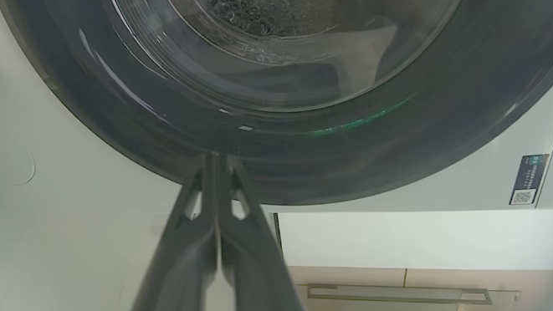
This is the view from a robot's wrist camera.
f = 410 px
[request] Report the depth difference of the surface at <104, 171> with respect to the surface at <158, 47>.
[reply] About 83 mm
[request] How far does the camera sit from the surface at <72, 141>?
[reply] About 433 mm
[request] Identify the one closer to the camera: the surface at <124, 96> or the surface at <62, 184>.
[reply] The surface at <124, 96>
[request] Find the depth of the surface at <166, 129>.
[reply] About 386 mm
